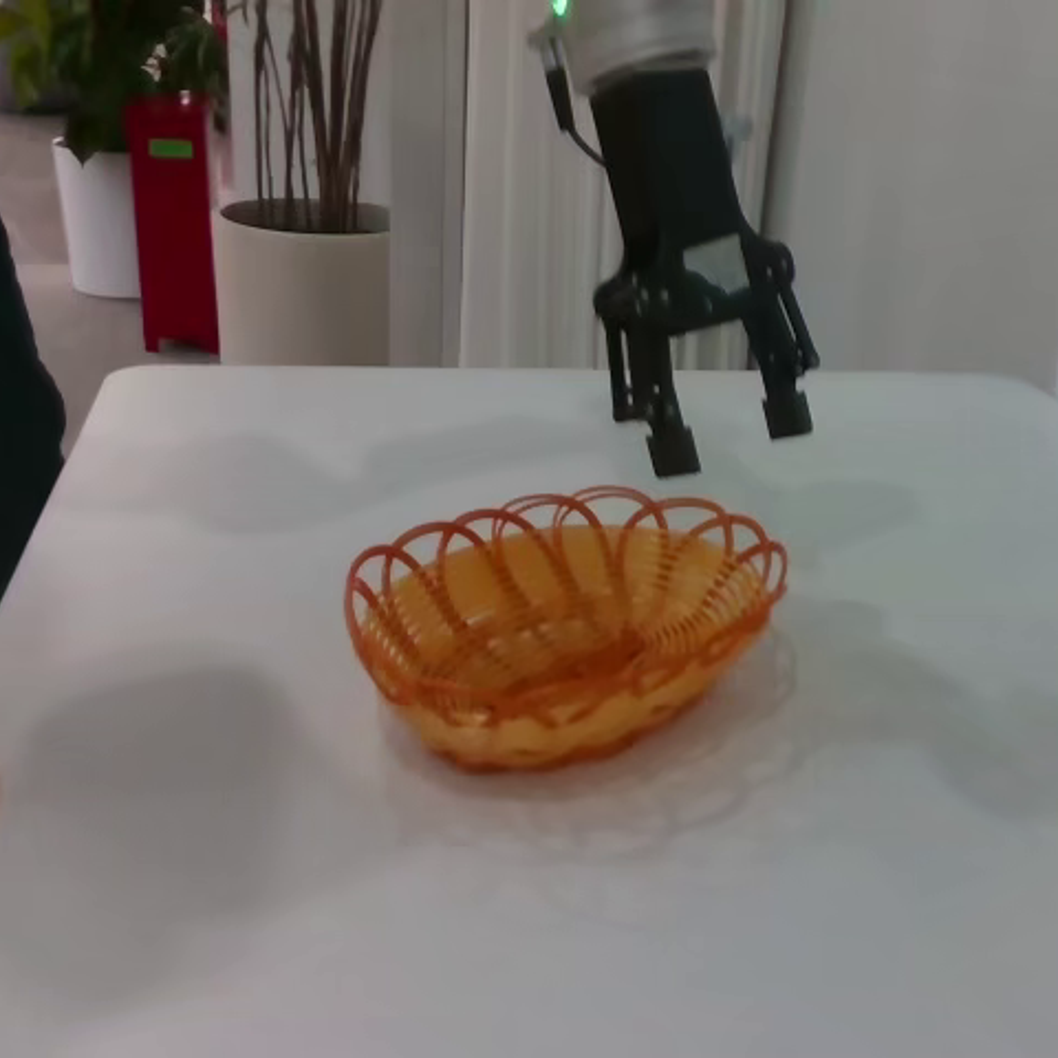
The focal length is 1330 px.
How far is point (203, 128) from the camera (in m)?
3.252
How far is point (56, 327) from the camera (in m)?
3.319
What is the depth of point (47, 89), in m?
3.479
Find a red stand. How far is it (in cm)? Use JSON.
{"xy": [170, 126], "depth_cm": 320.1}
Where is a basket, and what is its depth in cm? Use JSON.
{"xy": [541, 629], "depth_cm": 51.1}
